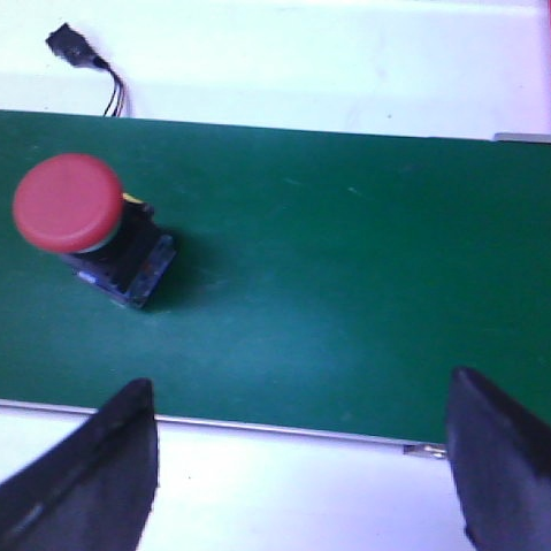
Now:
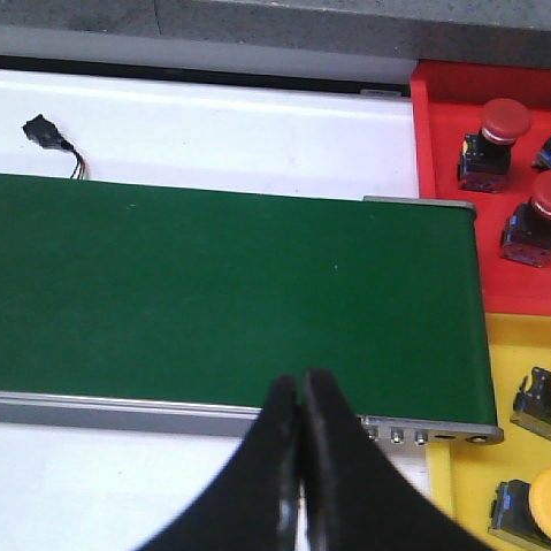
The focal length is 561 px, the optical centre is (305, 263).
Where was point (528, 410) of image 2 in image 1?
out of view
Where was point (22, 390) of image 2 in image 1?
[65, 403]
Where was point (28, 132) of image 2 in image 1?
[53, 47]
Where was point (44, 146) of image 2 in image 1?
[74, 64]
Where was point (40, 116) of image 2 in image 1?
[66, 26]
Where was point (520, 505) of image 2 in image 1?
out of view
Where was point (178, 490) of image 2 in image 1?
[259, 505]
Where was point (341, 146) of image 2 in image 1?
[446, 53]
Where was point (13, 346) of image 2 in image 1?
[51, 345]
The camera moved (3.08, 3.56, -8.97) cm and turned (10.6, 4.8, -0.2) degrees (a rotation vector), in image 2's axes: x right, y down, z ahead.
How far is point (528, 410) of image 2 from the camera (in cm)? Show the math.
Match in image 1: out of view, so can't triangulate
Depth ≈ 35.8 cm
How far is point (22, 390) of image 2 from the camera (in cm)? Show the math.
Match in image 1: (65, 403)
Lens distortion: small
Without the rotation = (65, 403) rotated by (-10.6, -4.8, 0.2) degrees = (-13, 528)
Shift in y = 528 - 390 = 138 px
Pixels from centre = 528 - 263 = 265 px
Depth = (focal length · move down - pixels from centre · move ahead) / shift = (561 · 3.56 - 265 · (-8.97)) / 138 = (1997.16 - (-2377.05)) / 138 = 4374.21 / 138 = 31.7 cm
